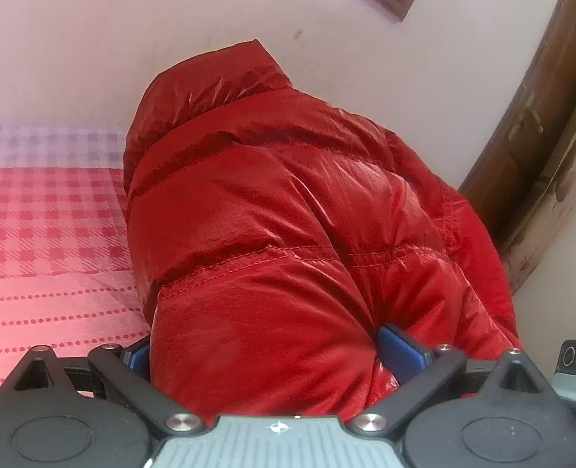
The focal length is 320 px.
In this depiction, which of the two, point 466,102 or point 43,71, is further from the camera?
point 466,102

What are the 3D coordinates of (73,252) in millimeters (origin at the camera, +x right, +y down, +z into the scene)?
(-169, 12, 215)

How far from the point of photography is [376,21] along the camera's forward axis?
0.396 metres

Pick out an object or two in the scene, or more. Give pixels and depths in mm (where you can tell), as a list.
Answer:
- shiny red puffer jacket (282,233)
- pink checked bedspread (24,223): 206 mm

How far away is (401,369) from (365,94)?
47.4 cm

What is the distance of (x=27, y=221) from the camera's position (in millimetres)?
210

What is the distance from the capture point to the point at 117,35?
11.23 inches

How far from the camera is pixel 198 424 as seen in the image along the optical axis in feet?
0.188

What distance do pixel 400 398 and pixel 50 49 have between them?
435mm

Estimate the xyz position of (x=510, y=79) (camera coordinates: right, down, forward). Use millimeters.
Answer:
(513, -365, 549)

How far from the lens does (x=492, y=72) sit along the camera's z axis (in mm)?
520

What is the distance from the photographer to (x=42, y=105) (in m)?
0.284

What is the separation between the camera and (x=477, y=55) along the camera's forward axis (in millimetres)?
486

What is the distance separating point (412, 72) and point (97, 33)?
1.573ft

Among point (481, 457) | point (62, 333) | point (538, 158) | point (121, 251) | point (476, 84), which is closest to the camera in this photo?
point (481, 457)

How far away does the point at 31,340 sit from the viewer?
14.5 cm

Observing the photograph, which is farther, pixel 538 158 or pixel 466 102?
pixel 538 158

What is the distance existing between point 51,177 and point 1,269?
0.441ft
